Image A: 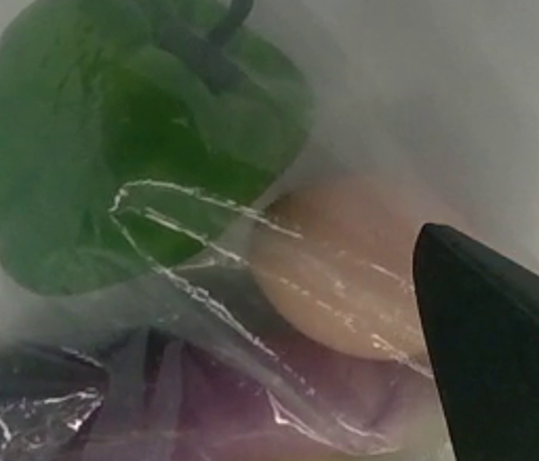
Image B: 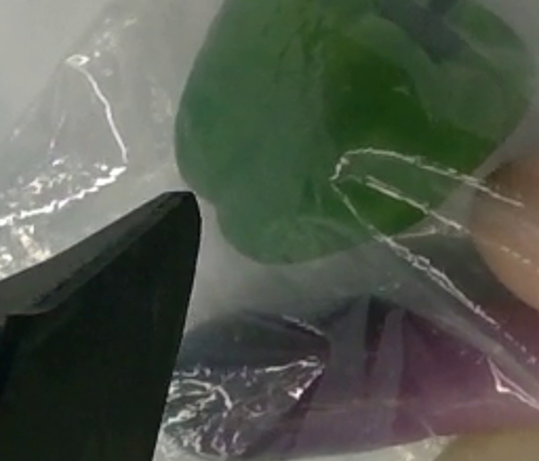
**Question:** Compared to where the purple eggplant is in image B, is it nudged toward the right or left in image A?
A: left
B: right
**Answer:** A

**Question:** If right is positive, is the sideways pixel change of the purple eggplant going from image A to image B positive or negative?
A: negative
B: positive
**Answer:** B

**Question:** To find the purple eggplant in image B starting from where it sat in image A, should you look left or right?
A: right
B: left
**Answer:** A

